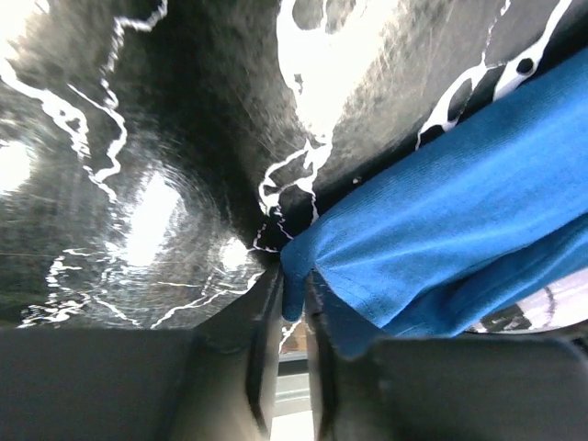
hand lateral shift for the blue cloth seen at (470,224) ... 3 inches right
